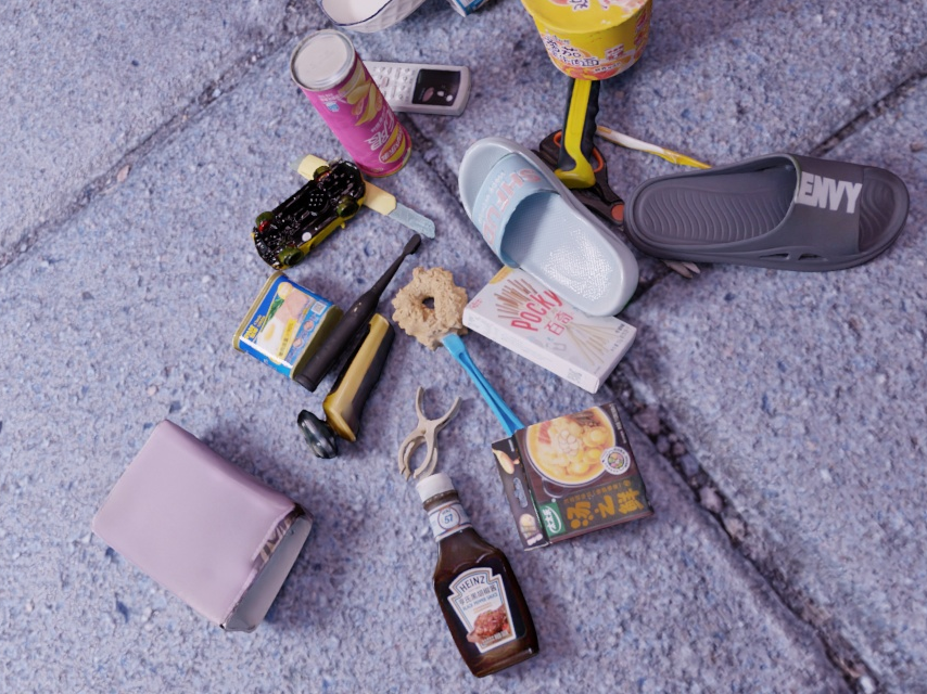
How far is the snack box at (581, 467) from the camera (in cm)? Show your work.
Opposite edges: (505, 495), (633, 457)
Actual size across the view ≈ 13.0 cm
Apparent size = √((633 − 505)² + (495 − 457)²) = 134 px
Focal length ≈ 1000 px
Depth = focal length × actual size ÷ apparent size = 1000 × 13.0 ÷ 134 = 97.0 cm
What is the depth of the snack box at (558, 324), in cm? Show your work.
Opposite edges: (481, 290), (618, 362)
Actual size across the view ≈ 15.8 cm
Apparent size = √((618 − 481)² + (362 − 290)²) = 155 px
Depth = focal length × actual size ÷ apparent size = 1000 × 15.8 ÷ 155 = 101.9 cm
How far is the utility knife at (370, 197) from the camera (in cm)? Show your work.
Opposite edges: (299, 161), (435, 228)
Actual size across the view ≈ 17.6 cm
Apparent size = √((435 − 299)² + (228 − 161)²) = 152 px
Depth = focal length × actual size ÷ apparent size = 1000 × 17.6 ÷ 152 = 115.8 cm
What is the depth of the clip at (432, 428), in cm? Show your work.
Opposite edges: (424, 389), (399, 469)
Actual size across the view ≈ 8.7 cm
Apparent size = √((424 − 399)² + (469 − 389)²) = 84 px
Depth = focal length × actual size ÷ apparent size = 1000 × 8.7 ÷ 84 = 103.6 cm
